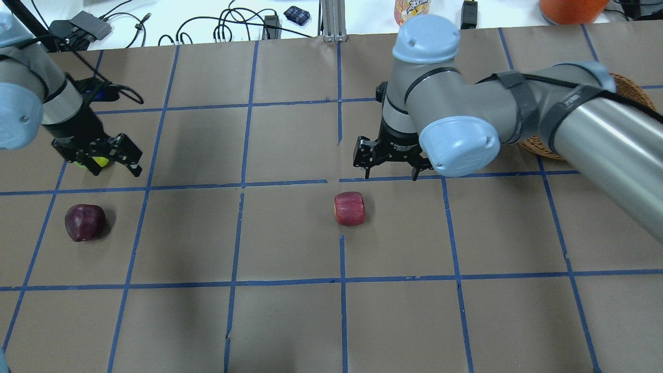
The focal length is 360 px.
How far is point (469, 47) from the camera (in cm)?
103.5
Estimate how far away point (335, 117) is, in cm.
95.6
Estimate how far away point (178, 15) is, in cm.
127.1
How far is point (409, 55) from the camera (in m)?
0.429
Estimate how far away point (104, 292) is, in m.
0.801
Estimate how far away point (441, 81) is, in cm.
41.4
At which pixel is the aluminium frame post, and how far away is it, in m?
(332, 12), 0.973 m
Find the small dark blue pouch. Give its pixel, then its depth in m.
(300, 16), 1.203 m
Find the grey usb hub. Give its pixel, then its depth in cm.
(94, 26), 122.7 cm
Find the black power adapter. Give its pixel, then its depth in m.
(469, 9), 1.177 m
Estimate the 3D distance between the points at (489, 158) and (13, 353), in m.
0.990
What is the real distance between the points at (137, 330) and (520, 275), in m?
0.823
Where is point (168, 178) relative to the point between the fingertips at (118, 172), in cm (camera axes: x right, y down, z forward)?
2.5, 0.9, 17.1
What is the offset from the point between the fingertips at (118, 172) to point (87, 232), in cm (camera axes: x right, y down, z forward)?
-10.9, 13.1, 6.9
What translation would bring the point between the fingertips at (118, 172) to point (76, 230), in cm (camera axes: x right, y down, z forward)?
-12.8, 12.7, 6.2
